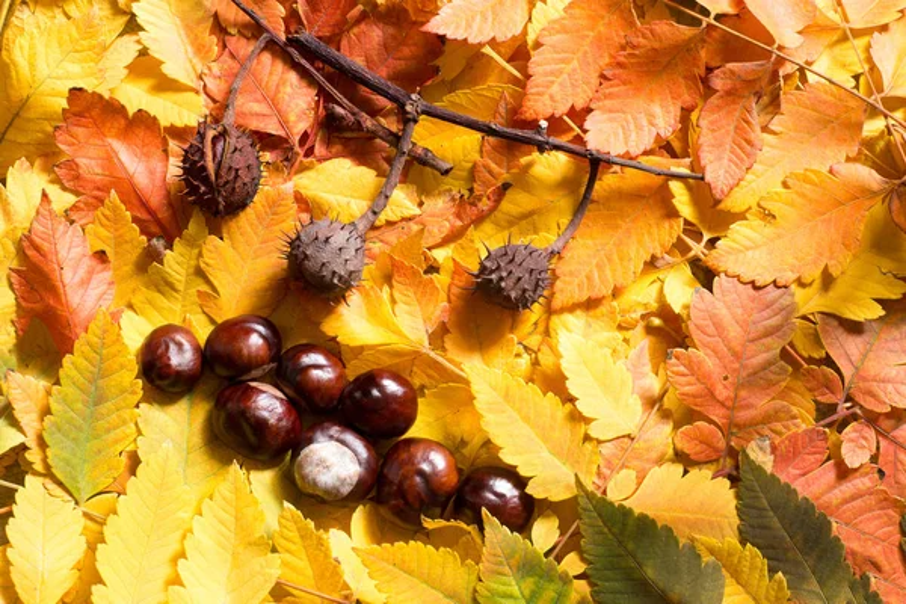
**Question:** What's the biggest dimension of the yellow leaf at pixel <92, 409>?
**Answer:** Approx. 7.1 cm.

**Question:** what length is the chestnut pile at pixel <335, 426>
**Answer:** Approx. 16.0 cm.

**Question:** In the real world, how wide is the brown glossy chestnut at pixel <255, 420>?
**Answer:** Approx. 3.4 cm.

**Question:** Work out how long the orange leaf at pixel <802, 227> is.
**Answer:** Approx. 7.6 cm.

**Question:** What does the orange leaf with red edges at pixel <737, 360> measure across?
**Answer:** Approx. 4.7 cm.

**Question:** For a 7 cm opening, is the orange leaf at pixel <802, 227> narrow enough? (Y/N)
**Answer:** Y.

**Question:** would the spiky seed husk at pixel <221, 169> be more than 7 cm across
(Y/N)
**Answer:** N.

